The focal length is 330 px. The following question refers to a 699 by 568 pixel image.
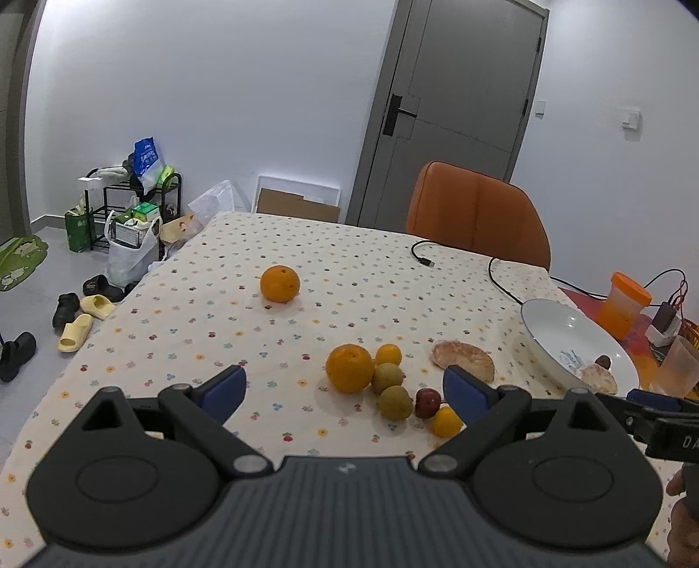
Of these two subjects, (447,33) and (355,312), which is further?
(447,33)

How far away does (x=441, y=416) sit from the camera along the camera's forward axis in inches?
8.93

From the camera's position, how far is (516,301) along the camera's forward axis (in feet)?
1.569

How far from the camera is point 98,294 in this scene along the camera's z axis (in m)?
1.220

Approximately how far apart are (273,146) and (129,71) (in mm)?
1087

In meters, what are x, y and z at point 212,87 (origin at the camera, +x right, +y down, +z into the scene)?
(-0.727, -1.107, 1.393)

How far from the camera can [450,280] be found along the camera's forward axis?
0.491 meters

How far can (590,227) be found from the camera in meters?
1.029

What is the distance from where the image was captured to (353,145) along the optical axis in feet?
5.271

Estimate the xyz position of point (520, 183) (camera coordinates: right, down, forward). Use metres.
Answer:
(0.981, -0.614, 1.579)

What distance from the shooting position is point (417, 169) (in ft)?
5.464

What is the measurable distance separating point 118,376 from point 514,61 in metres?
2.108

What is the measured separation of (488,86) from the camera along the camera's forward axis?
1417 millimetres

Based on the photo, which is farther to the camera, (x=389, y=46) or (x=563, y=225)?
(x=389, y=46)

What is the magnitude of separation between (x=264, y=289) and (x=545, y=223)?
1.493 meters

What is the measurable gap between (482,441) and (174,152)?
1.988 metres

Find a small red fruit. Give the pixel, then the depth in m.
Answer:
[426, 403], 0.240 m

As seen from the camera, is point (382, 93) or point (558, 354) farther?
point (382, 93)
